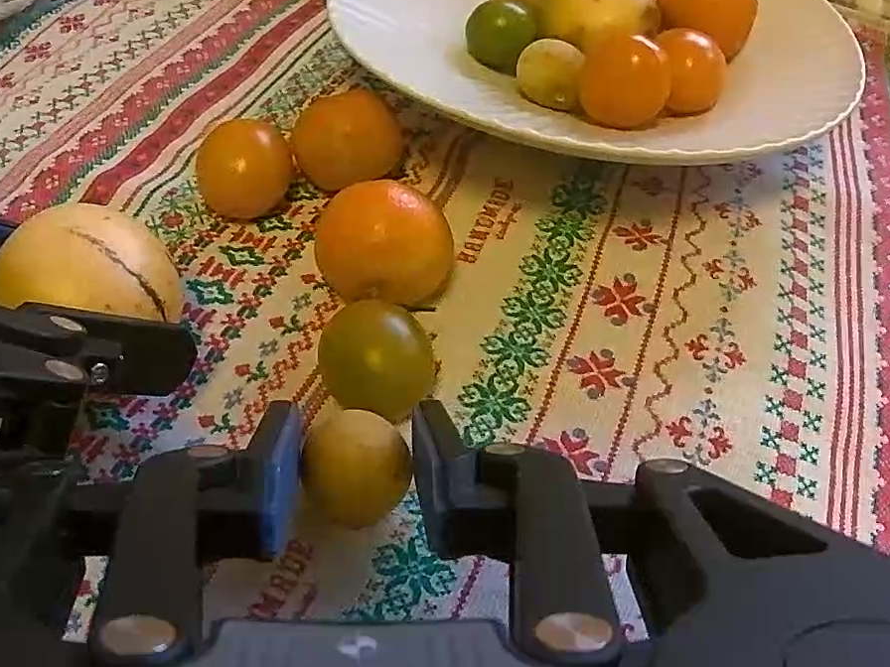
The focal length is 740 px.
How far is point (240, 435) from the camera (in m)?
0.191
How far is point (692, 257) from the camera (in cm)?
21.8
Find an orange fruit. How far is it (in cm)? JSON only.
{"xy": [382, 240], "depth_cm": 20.0}
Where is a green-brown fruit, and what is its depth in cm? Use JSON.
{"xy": [375, 359], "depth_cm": 18.0}
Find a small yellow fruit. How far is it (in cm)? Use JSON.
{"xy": [358, 466], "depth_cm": 12.8}
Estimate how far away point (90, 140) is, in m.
0.300
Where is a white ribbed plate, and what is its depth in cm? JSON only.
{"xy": [788, 69], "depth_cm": 24.8}
